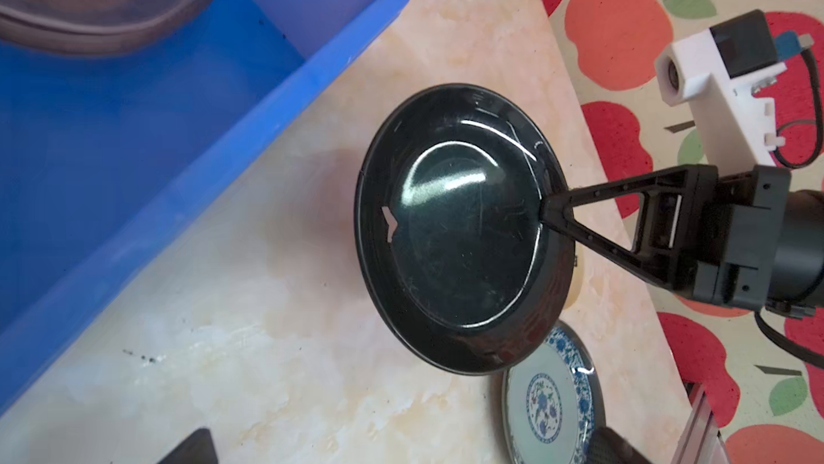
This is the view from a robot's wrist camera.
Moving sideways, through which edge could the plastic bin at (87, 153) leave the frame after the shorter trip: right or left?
Left.
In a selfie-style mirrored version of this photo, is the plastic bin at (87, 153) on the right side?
Yes.
